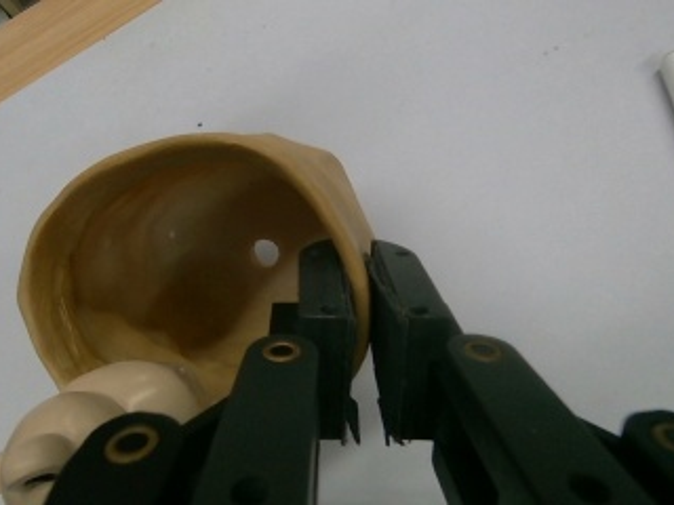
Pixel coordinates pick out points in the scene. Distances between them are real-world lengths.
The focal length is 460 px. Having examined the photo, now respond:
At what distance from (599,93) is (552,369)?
12.6cm

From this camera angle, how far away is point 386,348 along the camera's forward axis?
3.36 inches

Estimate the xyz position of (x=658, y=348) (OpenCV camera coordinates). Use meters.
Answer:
(0.115, 0.034, 0.171)

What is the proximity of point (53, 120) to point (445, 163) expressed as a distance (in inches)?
8.16

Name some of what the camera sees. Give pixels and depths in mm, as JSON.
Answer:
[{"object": "tan hollow cup", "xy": [154, 253], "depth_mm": 151}]

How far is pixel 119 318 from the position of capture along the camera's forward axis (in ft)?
0.471

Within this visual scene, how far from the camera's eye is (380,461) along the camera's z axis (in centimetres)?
16.6

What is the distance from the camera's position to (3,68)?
11.27 inches

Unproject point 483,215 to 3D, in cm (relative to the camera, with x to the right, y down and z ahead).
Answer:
(6.1, -1.5, 19.5)

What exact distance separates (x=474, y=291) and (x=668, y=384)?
71mm

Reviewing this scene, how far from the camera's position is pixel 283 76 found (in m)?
0.233

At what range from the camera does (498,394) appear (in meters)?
0.063

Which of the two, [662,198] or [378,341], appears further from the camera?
[662,198]

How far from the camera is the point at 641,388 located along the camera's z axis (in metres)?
0.166

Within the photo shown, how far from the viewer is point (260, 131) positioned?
22.2cm

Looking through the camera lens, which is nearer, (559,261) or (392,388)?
(392,388)

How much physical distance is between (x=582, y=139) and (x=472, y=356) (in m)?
0.169

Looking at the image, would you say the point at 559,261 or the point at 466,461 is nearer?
the point at 466,461
